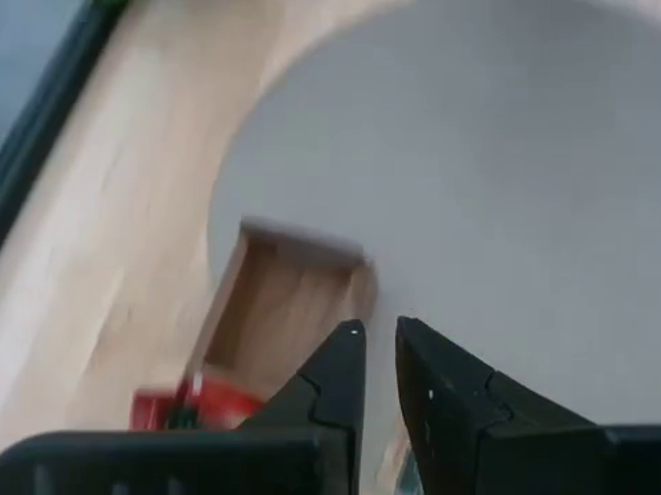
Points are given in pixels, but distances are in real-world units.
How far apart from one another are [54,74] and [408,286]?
1.119 ft

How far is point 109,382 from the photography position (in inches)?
11.30

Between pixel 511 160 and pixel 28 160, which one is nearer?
pixel 511 160

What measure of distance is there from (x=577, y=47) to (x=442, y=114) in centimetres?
10.8

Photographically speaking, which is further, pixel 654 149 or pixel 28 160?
pixel 28 160

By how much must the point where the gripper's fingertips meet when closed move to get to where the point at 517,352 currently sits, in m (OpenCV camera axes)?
(0.095, 0.040, 0.142)

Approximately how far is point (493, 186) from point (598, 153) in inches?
2.73

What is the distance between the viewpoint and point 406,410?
9.2cm

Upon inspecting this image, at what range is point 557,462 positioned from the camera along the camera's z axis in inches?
1.59

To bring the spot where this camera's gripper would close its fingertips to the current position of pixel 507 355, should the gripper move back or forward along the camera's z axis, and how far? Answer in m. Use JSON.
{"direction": "forward", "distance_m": 0.142}

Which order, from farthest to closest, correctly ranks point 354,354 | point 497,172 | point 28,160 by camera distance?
point 28,160 > point 497,172 > point 354,354

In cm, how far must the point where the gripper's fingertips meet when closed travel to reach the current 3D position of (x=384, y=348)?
16.2

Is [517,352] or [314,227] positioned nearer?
[517,352]

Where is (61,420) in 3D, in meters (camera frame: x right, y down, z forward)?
(-0.173, 0.111, 0.284)

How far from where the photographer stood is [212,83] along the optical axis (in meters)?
0.359

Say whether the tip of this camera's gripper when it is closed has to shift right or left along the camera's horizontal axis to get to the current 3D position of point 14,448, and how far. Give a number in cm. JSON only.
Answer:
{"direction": "left", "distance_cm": 3.6}

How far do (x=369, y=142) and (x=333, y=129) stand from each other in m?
0.029

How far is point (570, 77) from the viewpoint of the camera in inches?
12.02

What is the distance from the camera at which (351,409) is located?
64mm

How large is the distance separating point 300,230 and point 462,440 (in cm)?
24.4

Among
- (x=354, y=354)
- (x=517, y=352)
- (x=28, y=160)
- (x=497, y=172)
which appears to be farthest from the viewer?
(x=28, y=160)

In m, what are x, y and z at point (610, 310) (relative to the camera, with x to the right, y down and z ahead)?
(0.159, 0.036, 0.250)

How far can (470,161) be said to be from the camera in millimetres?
297

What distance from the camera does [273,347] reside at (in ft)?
0.852

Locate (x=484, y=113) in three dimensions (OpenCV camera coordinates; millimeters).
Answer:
(106, -93, 308)

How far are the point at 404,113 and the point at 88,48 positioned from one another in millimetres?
277

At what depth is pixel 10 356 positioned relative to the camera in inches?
12.05
